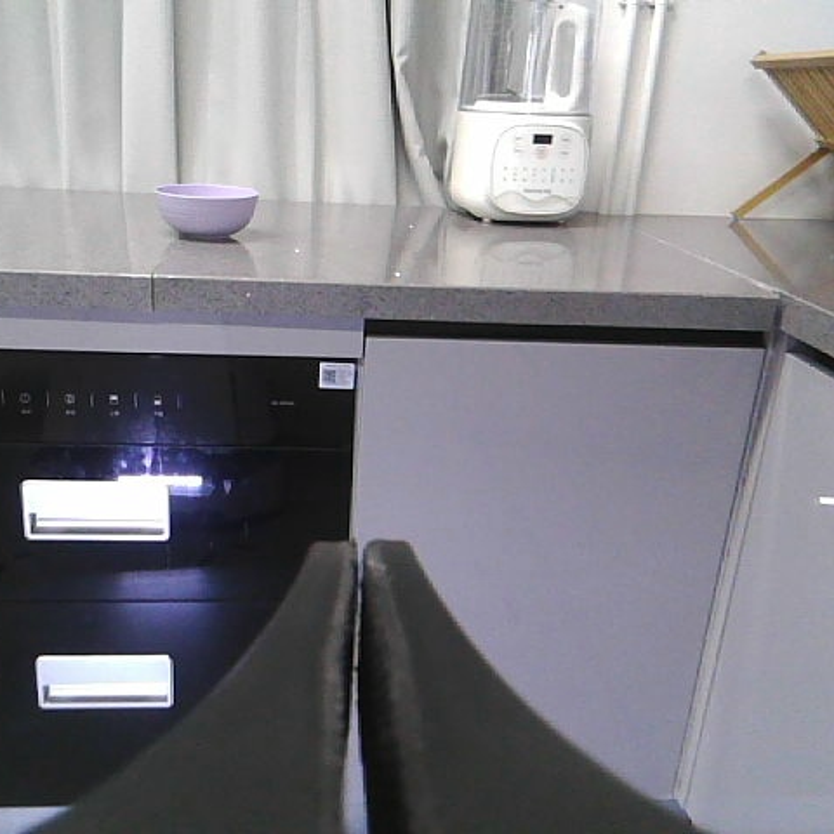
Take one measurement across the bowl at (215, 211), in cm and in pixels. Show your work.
True size ≈ 11.3 cm
Edges: (160, 211), (252, 211)
Size in the image = 252 - 160 = 92 px
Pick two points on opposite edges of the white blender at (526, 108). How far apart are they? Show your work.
True size ≈ 19.8 cm
Edges: (459, 105), (588, 112)
Size in the image = √((588 - 459)² + (112 - 105)²) = 129 px
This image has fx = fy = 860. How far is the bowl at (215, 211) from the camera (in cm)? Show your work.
Distance = focal length × true size / size in the image = 860 × 11.3 / 92 = 105.6 cm
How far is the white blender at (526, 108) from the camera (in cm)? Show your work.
Distance = focal length × true size / size in the image = 860 × 19.8 / 129 = 132.0 cm
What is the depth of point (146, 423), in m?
0.968
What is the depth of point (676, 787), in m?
1.195
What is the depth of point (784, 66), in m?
1.366
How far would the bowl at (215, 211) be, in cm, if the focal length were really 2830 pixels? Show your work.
Distance = focal length × true size / size in the image = 2830 × 11.3 / 92 = 347.6 cm
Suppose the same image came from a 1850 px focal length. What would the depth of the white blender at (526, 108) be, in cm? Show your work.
Distance = focal length × true size / size in the image = 1850 × 19.8 / 129 = 284.0 cm
